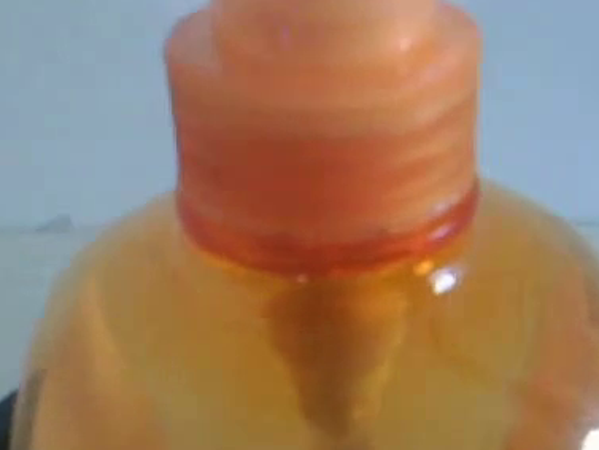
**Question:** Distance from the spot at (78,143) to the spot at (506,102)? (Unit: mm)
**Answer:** 255 millimetres

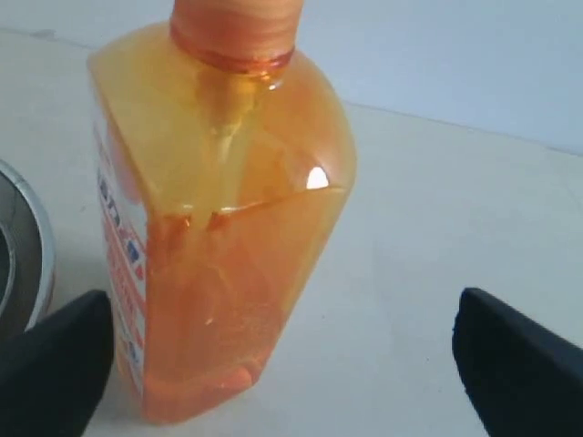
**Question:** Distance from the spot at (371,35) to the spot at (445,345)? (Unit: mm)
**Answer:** 311 millimetres

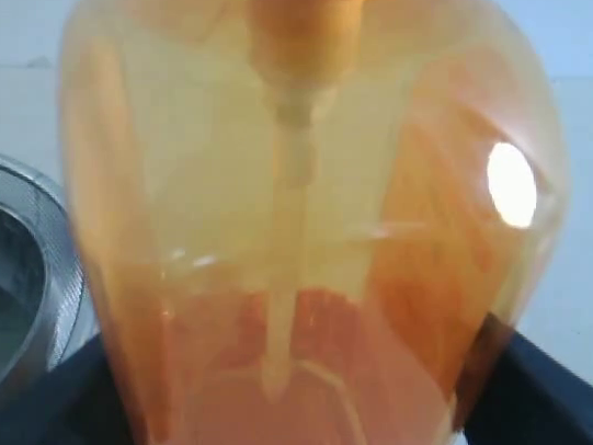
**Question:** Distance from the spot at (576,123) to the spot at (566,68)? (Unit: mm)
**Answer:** 90 millimetres

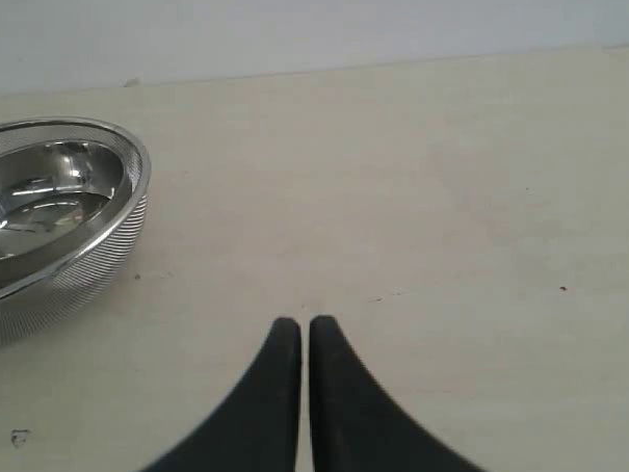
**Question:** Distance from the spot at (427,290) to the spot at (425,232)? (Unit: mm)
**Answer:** 62 millimetres

